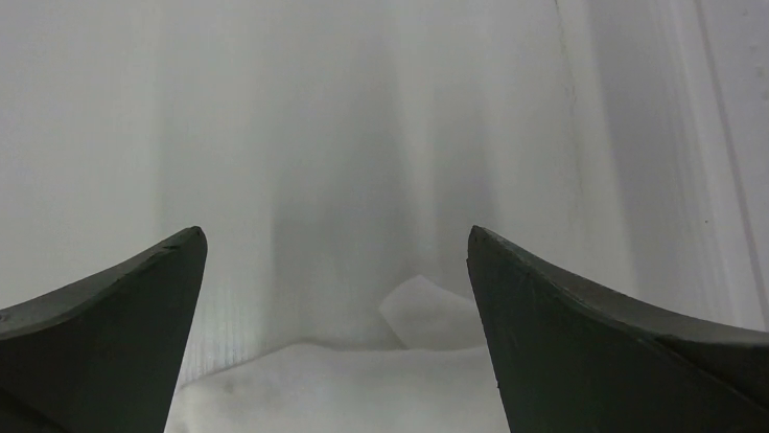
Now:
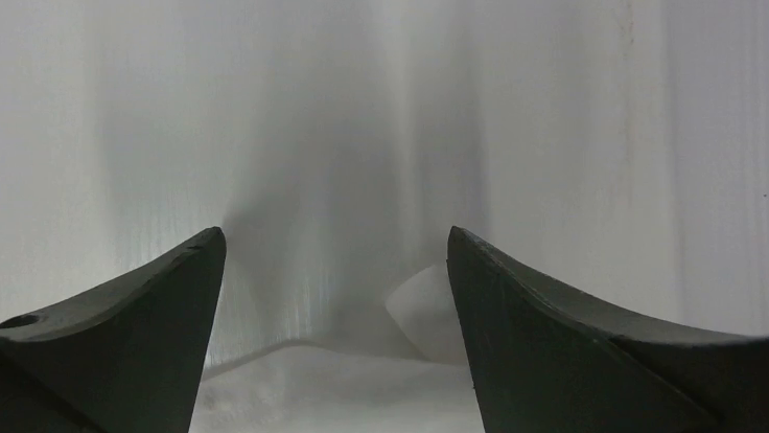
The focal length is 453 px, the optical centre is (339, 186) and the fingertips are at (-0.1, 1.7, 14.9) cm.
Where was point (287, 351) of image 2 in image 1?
[293, 348]
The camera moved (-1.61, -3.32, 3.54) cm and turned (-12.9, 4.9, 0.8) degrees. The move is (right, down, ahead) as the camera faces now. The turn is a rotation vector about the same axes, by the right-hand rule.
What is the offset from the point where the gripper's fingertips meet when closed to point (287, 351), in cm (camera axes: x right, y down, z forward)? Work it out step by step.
In image 1: (293, 348)
Lens distortion: small
With the camera's turn undone = (293, 348) rotated by (12.9, -4.9, -0.8) degrees = (258, 242)
Shift in y = 242 − 351 = -109 px
Pixels from centre = 242 − 186 = 56 px
Depth = (focal length × move down − pixels from centre × move ahead) ÷ shift = (453 × (-3.32) − 56 × 3.54) ÷ (-109) = (-1503.96 − 198.24) ÷ (-109) = -1702.2 ÷ (-109) = 15.6 cm
Right of the camera = (x − centre x) × depth ÷ focal length = (287 − 339) × 15.6 ÷ 453 = -1.8 cm
Down from the camera = (y − centre y) × depth ÷ focal length = (351 − 186) × 15.6 ÷ 453 = 5.7 cm
Offset = (right, down, depth) − fingertips = (-1.8, 5.7, 15.6) − (-0.1, 1.7, 14.9) = (-1.7, 4.0, 0.7) cm
Would closing now pinch that exact spot? no
